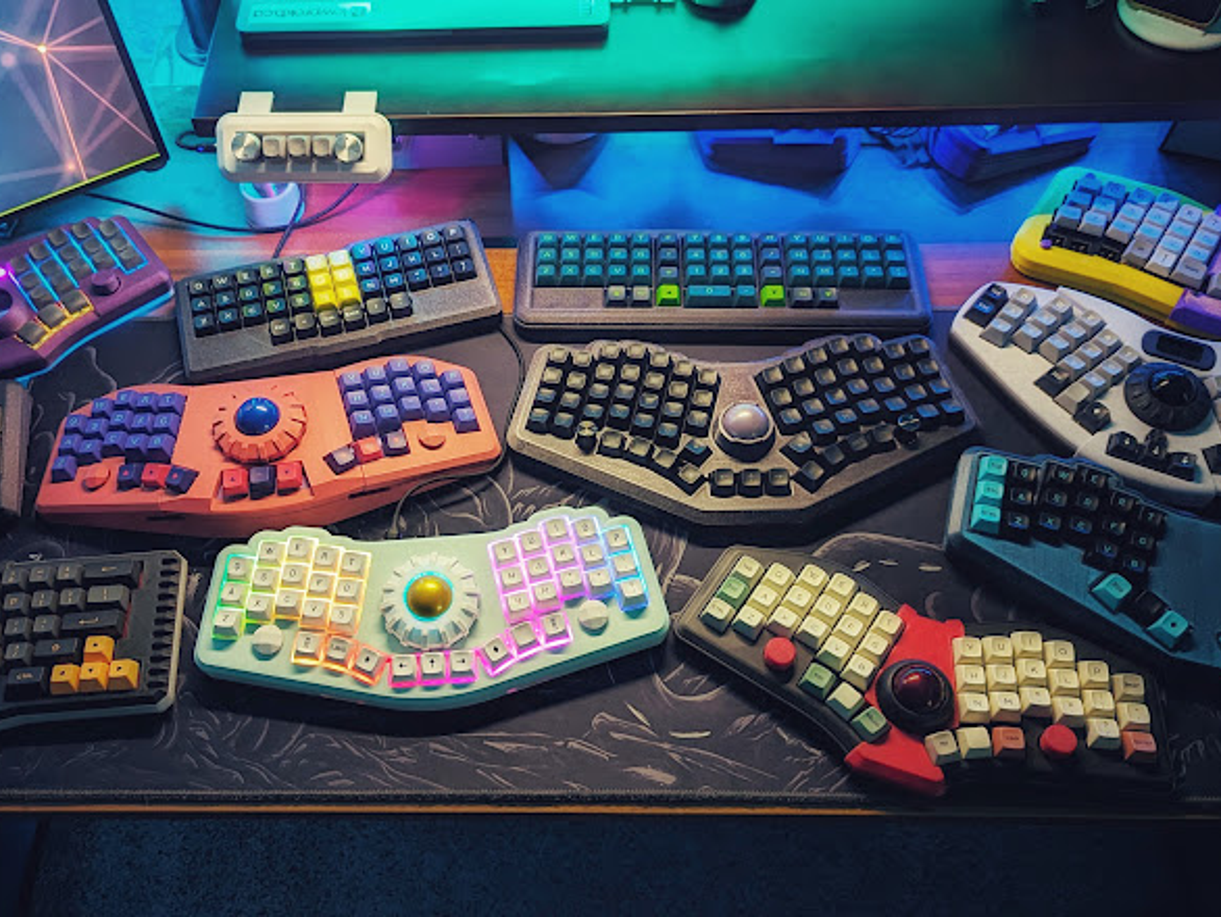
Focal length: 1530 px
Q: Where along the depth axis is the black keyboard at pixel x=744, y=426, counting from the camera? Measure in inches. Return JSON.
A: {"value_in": 35.6}
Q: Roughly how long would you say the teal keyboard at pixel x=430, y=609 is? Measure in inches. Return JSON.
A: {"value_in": 10.1}
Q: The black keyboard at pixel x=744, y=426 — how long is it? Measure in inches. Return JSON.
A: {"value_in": 10.9}
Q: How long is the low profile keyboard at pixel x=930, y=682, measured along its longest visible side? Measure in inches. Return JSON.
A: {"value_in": 10.8}
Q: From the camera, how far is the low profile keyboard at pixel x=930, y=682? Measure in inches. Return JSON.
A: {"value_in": 31.9}
